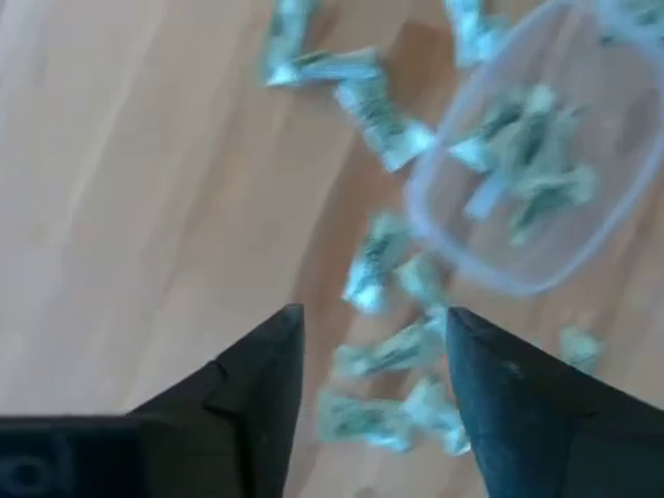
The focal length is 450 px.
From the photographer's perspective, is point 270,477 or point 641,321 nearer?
point 270,477

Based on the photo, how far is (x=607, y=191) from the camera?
264 millimetres

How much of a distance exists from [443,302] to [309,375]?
9.1cm

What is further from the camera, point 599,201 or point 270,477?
point 599,201

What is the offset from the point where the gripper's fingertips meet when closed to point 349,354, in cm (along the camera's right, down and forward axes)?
(-0.2, 4.3, 15.9)

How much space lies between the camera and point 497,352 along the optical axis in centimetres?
8.1

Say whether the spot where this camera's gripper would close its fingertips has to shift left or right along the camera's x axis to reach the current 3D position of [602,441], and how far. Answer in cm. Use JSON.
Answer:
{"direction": "right", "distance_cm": 2.1}

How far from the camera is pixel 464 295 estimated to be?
266mm

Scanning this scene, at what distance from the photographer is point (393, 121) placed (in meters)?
0.26

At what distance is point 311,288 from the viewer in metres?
0.27

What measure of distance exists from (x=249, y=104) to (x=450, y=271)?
0.16 metres

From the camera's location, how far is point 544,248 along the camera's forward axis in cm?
26.4

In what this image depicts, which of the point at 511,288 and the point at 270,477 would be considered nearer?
the point at 270,477

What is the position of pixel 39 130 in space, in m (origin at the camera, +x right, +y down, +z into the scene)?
(-0.176, -0.071, 0.271)

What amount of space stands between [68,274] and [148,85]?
4.88 inches

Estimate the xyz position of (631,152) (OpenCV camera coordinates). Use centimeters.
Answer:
(18.0, -5.8, 26.4)

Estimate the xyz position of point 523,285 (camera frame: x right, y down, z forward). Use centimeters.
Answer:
(11.5, 2.2, 26.5)

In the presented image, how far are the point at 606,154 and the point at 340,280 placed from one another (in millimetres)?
176

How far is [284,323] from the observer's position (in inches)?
3.75

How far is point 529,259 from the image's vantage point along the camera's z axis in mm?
265

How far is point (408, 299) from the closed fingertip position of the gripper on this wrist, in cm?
16.2

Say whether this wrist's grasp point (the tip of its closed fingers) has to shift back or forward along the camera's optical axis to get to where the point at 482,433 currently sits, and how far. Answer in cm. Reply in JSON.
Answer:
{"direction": "back", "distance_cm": 2.2}

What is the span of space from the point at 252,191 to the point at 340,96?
3.04 inches

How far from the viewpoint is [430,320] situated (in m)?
0.26

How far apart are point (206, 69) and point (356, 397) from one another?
21.6cm
